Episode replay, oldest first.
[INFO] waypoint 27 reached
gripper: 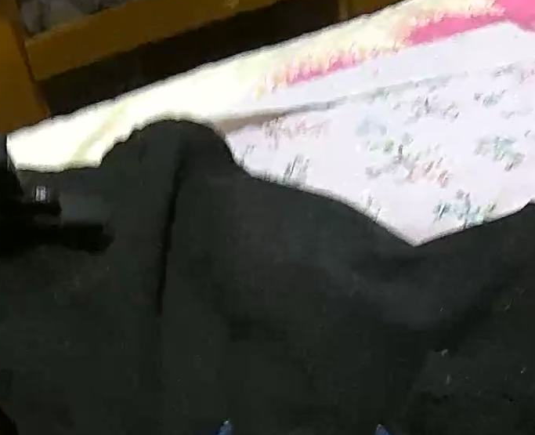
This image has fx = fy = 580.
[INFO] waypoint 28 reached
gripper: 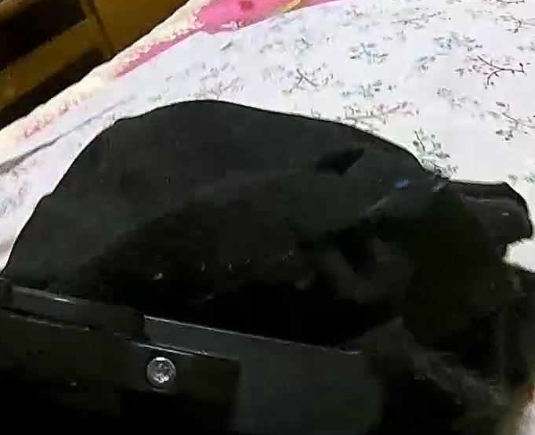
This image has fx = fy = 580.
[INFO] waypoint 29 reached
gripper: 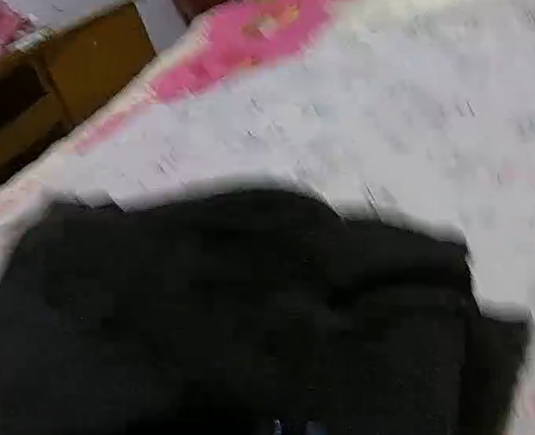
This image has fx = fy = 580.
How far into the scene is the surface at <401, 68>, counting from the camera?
55.8 cm

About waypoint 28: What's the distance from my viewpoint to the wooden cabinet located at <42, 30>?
121.8 cm

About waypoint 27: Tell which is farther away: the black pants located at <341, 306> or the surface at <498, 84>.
the surface at <498, 84>

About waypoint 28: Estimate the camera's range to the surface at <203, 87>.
58.2 cm

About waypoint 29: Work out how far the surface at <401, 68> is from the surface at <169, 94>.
40.8 cm

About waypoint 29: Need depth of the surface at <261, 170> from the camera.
46.4 cm

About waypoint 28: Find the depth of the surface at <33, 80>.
111.9 cm

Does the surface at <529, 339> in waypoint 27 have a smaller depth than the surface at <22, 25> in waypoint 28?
yes

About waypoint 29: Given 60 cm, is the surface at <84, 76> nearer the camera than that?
no

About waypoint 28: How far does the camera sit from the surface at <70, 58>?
118.3 cm

